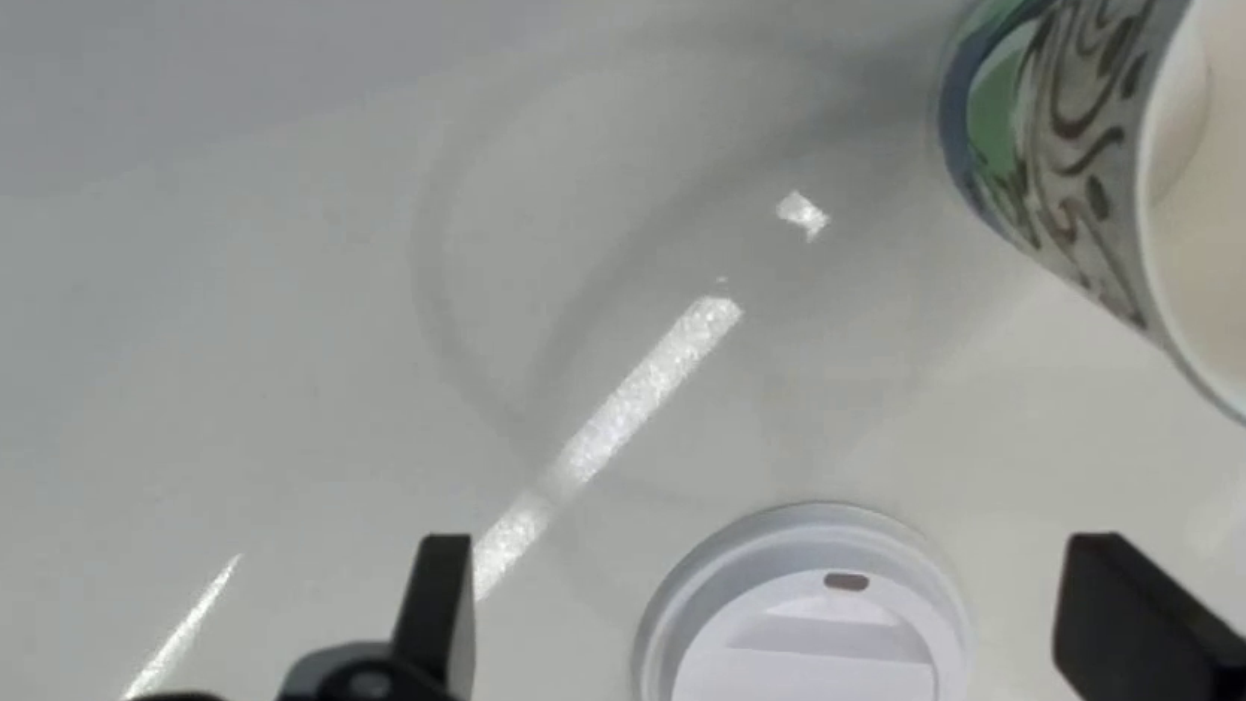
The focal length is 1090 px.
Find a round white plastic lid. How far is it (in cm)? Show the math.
Pixel: (803, 651)
Edges: (634, 658), (970, 651)
Size in the image = √((970 - 634)² + (658 - 651)²) = 336 px
True size ≈ 9.0 cm
Distance = focal length · true size / size in the image = 1090 · 9.0 / 336 = 29.2 cm
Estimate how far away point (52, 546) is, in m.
0.278
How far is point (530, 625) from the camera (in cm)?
29.0
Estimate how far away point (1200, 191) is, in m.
0.240
